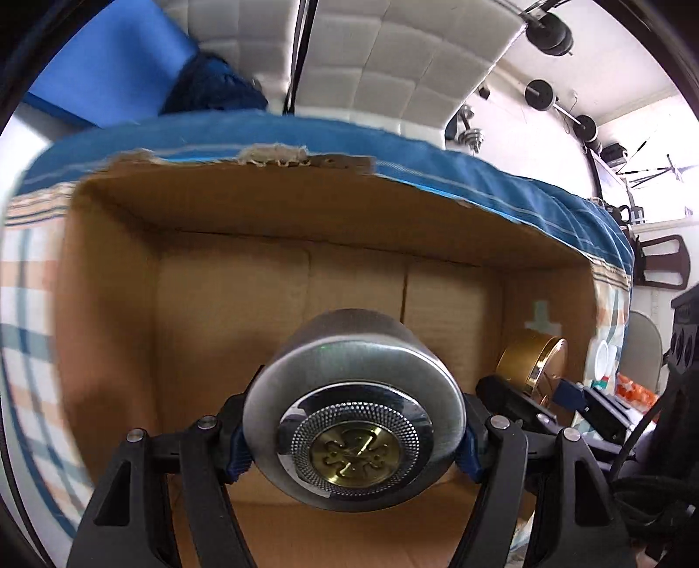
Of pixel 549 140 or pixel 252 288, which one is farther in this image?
pixel 549 140

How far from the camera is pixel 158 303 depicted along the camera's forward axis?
16.4cm

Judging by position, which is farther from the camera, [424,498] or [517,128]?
[517,128]

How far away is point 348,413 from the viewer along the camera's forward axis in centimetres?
7.4

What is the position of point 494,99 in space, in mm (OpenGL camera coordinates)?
(931, 1281, -1203)

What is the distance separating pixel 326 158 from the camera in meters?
0.09

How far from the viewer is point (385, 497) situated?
3.09 inches

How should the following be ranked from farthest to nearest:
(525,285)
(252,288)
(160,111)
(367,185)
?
(160,111) > (525,285) > (252,288) > (367,185)

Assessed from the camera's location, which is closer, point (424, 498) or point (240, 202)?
point (240, 202)

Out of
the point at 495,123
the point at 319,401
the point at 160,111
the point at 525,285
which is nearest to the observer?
the point at 319,401

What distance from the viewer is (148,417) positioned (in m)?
0.14

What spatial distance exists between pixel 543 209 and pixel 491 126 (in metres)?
1.38

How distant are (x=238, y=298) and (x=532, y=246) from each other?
210 mm

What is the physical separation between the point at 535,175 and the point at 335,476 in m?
1.84

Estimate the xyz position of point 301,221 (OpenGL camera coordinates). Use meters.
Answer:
(-0.028, 0.044, -0.149)

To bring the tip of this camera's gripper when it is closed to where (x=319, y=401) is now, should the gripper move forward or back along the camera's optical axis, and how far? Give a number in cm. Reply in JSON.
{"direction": "back", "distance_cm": 5.6}

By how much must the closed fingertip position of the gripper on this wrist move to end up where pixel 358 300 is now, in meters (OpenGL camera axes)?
(0.006, 0.033, -0.074)

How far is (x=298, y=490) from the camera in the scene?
0.08 meters

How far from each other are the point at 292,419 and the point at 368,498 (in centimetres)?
4.4

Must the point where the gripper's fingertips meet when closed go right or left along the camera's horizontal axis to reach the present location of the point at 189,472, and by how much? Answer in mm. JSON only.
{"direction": "left", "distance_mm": 44}

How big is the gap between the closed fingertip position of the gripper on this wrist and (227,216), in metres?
0.11

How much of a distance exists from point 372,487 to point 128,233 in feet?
0.59

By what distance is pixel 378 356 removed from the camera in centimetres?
7.6

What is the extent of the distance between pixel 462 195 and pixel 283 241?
0.570 ft

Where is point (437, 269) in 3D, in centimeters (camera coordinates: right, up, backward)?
(7.5, 2.4, -22.3)

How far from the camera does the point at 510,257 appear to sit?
185 millimetres

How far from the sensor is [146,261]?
144 mm
